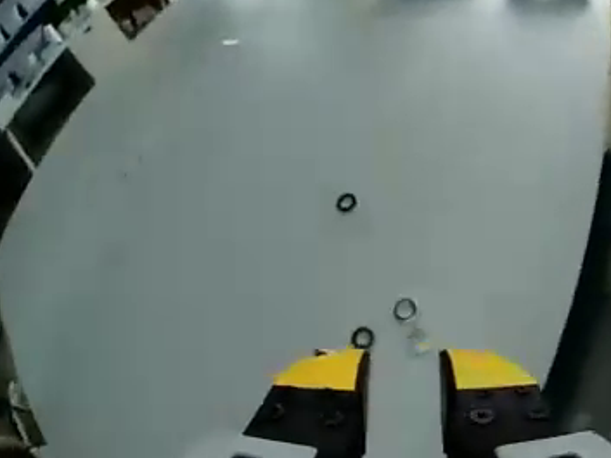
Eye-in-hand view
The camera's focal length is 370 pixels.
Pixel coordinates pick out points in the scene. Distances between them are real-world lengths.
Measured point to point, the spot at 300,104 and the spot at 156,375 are 0.350 meters apart.
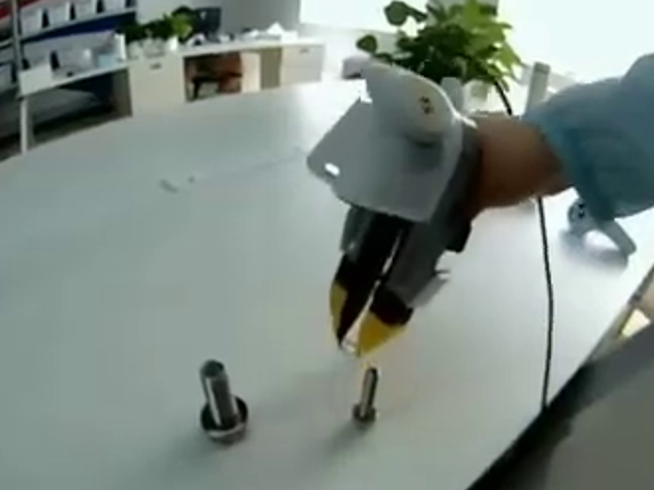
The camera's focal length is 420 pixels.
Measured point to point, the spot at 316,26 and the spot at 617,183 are 4.401 meters apart.
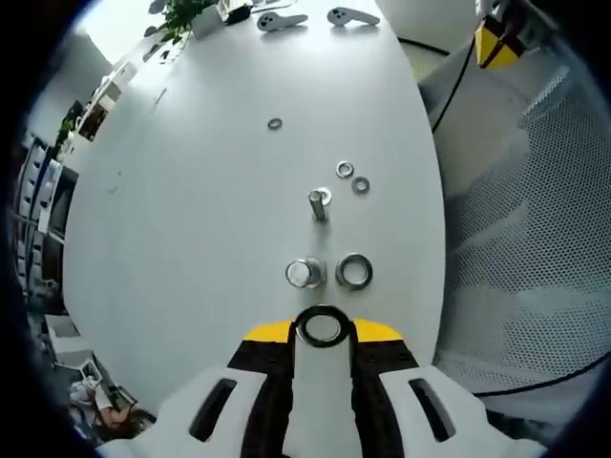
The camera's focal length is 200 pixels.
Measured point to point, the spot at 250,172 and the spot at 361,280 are 0.173 meters apart.
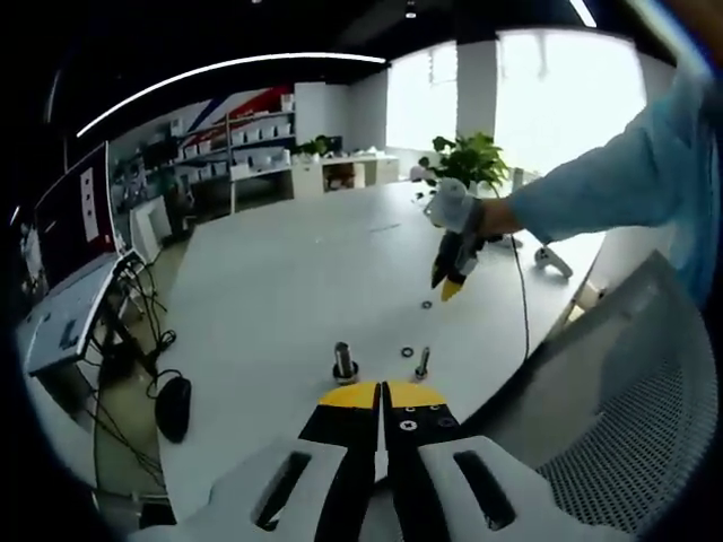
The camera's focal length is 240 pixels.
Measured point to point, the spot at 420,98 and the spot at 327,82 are 2.559 meters apart.
